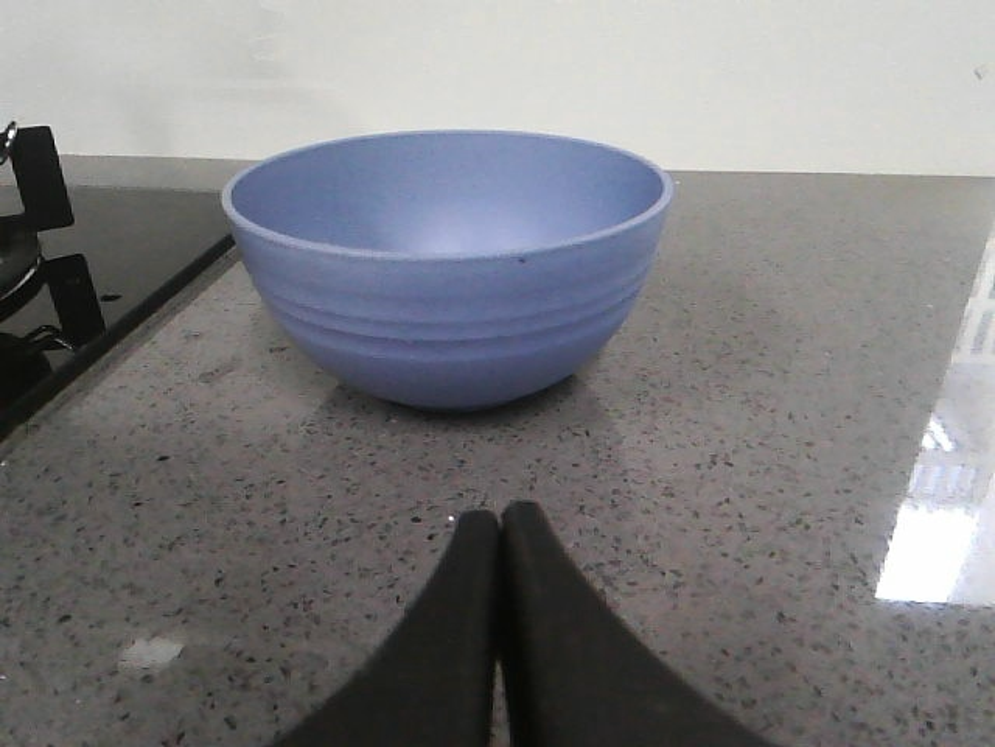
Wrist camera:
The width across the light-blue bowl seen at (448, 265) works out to 12 cm.
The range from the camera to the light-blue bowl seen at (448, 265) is 20 cm.
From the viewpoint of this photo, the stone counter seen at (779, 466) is 24 cm away.
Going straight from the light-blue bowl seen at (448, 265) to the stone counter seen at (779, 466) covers 12 cm.
